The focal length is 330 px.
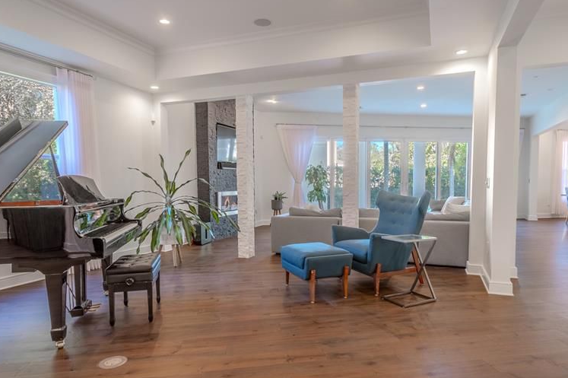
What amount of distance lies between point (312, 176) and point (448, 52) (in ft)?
17.3

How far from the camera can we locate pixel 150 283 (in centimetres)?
277

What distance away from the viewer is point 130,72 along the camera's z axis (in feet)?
15.3

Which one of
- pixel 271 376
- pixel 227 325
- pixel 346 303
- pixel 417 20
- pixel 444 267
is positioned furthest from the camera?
pixel 444 267

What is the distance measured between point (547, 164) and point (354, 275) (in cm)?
915

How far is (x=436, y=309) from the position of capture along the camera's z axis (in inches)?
120

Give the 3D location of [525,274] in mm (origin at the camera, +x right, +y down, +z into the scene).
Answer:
(3099, 1107, 4173)

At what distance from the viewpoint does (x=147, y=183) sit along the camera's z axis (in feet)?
18.7

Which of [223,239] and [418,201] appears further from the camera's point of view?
[223,239]

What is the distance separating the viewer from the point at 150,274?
2.74 m

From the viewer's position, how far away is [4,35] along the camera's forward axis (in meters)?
3.42

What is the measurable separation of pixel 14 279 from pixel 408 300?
4544 millimetres

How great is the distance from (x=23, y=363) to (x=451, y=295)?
12.3ft

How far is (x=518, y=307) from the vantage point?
3095 millimetres

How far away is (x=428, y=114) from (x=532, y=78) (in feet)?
11.4

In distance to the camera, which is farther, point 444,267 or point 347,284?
point 444,267

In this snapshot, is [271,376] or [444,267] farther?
[444,267]

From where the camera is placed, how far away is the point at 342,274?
3444 mm

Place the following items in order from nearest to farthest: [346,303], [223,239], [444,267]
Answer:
[346,303], [444,267], [223,239]

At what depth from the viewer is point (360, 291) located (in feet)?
11.8

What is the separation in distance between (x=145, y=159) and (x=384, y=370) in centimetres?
506

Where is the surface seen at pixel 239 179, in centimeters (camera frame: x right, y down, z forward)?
(-74, -15, 533)

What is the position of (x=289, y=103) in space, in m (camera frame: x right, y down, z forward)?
(0.13, -2.05, 7.91)
